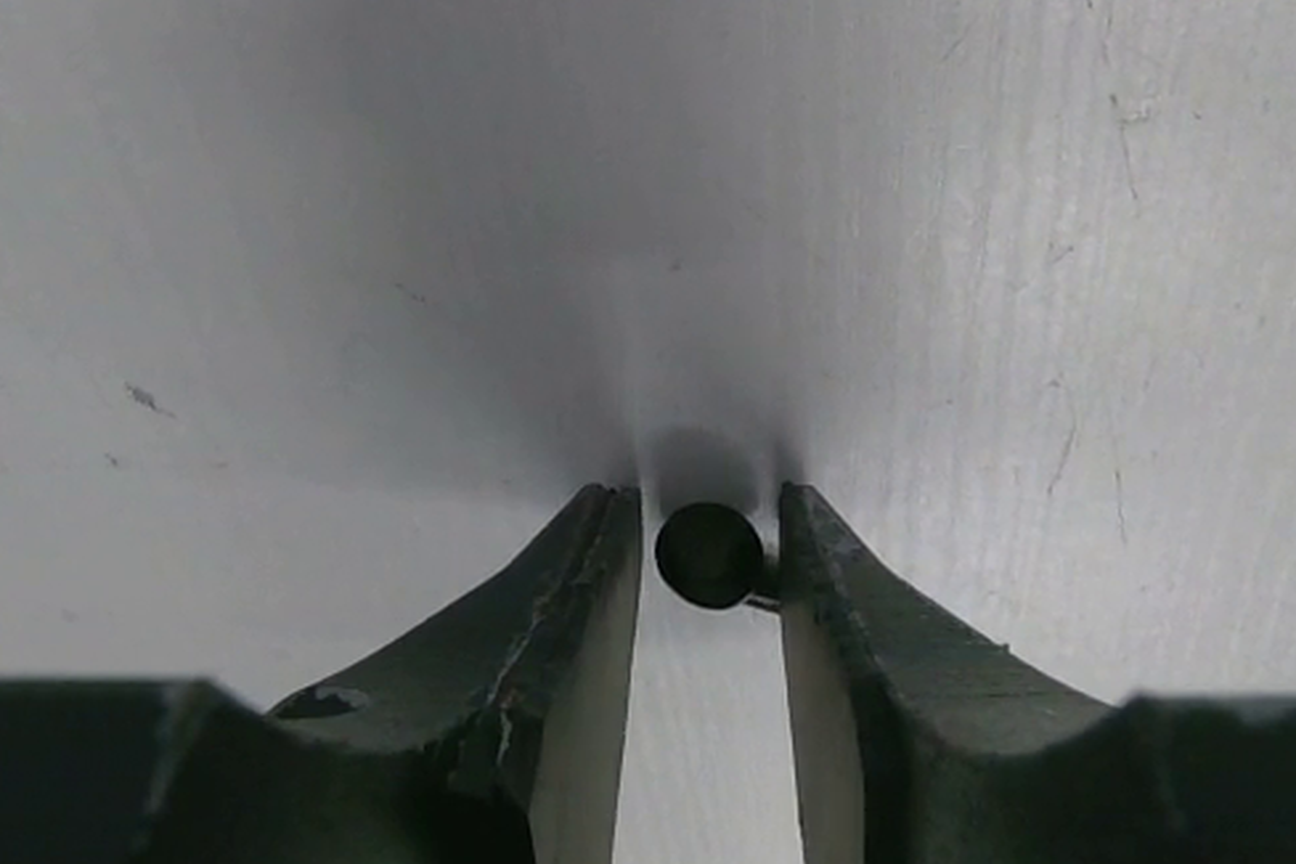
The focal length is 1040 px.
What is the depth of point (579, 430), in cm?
14.5
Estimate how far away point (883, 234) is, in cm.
12.7
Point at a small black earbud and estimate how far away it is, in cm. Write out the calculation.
Location: (714, 557)
Opposite edges: (716, 504), (716, 610)
Span in the image = 610 - 504 = 106 px
Actual span ≈ 1.6 cm
Depth = focal length · actual span / span in the image = 1040 · 1.6 / 106 = 15.7 cm
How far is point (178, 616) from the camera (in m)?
0.169
